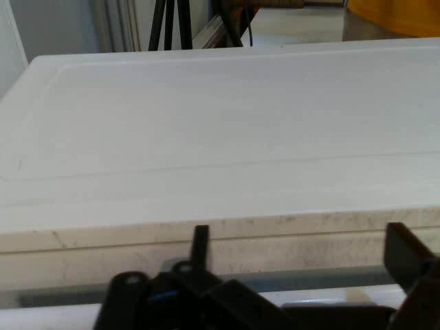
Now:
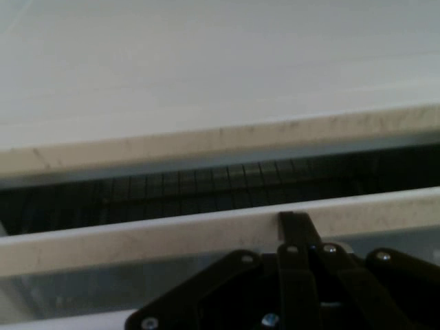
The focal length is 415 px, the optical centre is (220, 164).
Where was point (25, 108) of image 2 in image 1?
[48, 189]
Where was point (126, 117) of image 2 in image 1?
[138, 203]
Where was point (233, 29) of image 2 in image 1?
[239, 117]
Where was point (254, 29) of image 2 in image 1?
[258, 118]
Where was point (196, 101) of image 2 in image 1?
[202, 190]
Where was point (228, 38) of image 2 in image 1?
[235, 126]
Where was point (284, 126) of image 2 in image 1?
[281, 219]
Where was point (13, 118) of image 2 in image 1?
[37, 198]
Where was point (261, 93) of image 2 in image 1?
[261, 186]
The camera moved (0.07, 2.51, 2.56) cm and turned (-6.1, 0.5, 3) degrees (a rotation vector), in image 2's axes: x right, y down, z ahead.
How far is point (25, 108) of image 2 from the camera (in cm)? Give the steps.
In image 1: (48, 189)
Lens distortion: small
Corrected for the turn = (48, 189) rotated by (6.1, -0.5, -3) degrees = (44, 154)
Shift in y = 154 - 108 = 46 px
Pixels from centre = 154 - 164 = -10 px
Depth = (focal length * move down - pixels from centre * move ahead) / shift = (415 * 2.51 - (-10) * 2.56) / 46 = (1041.65 - (-25.6)) / 46 = 1067.25 / 46 = 23.2 cm
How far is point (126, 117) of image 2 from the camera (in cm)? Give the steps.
In image 1: (138, 203)
Lens distortion: small
Corrected for the turn = (138, 203) rotated by (6.1, -0.5, -3) degrees = (136, 163)
Shift in y = 163 - 117 = 46 px
Pixels from centre = 163 - 164 = -1 px
Depth = (focal length * move down - pixels from centre * move ahead) / shift = (415 * 2.51 - (-1) * 2.56) / 46 = (1041.65 - (-2.56)) / 46 = 1044.21 / 46 = 22.7 cm
